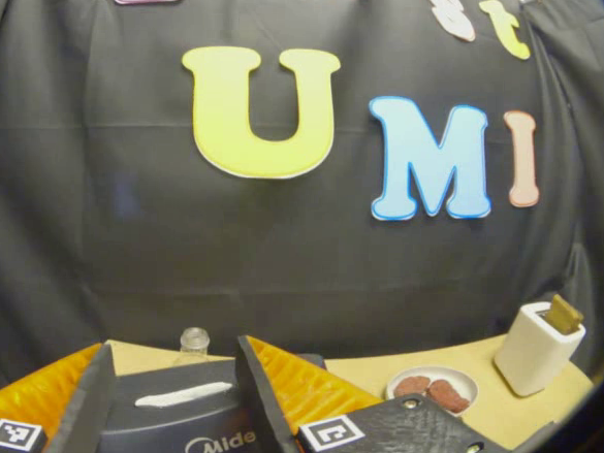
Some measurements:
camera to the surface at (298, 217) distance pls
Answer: 0.702 m
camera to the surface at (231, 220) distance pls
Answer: 0.663 m
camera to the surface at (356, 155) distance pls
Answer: 0.719 m
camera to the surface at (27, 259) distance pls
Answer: 0.542 m
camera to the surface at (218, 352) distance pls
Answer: 0.711 m
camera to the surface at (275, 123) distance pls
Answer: 0.663 m
